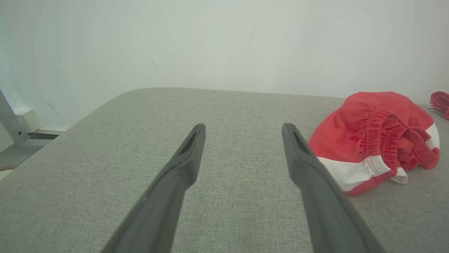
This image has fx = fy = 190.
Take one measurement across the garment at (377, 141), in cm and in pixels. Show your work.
Actual span ≈ 13.4 cm
Edge pixels: (345, 100), (407, 179)
Apparent span = √((407 − 345)² + (179 − 100)²) = 100 px
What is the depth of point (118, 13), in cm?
55.0
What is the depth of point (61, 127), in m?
0.741
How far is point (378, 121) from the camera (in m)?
0.228
